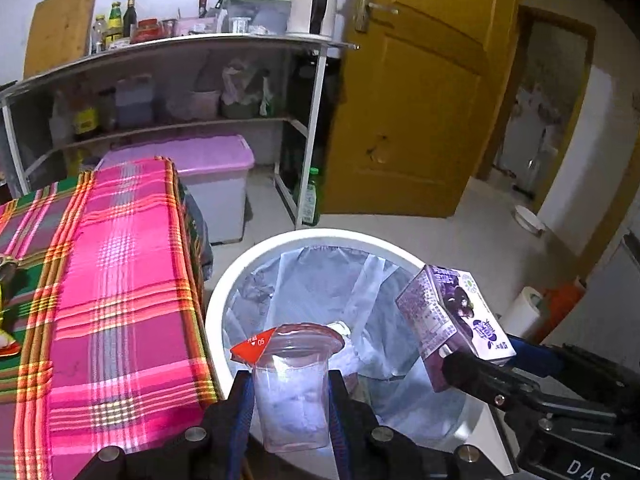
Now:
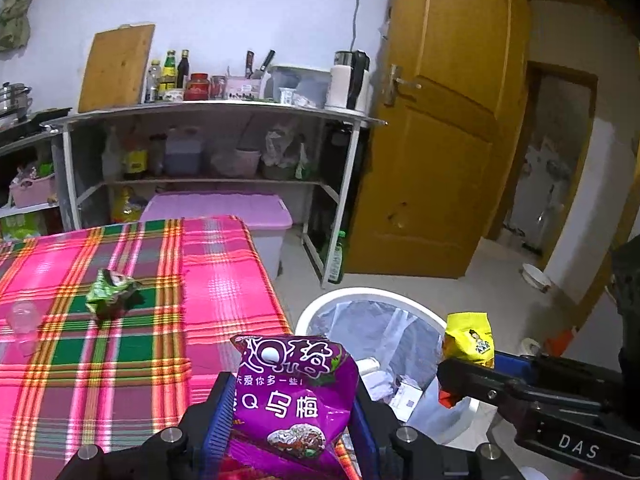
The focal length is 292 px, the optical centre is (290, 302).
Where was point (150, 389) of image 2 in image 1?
[14, 408]
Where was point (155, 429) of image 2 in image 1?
[17, 464]
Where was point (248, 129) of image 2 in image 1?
[205, 70]
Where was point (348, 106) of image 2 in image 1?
[312, 31]
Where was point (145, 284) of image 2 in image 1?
[34, 260]
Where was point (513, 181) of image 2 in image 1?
[503, 121]
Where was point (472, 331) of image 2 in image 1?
moved
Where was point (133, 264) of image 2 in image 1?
[31, 236]
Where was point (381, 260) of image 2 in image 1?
[361, 199]
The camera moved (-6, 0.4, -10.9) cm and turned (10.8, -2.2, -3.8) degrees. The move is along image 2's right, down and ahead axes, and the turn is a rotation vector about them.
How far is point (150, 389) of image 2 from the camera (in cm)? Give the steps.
Match in image 1: (14, 408)
Lens distortion: too large to triangulate
Estimated depth ≈ 21.2 cm
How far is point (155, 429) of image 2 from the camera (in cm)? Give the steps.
Match in image 1: (17, 464)
Lens distortion: too large to triangulate
Estimated depth ≈ 18.5 cm
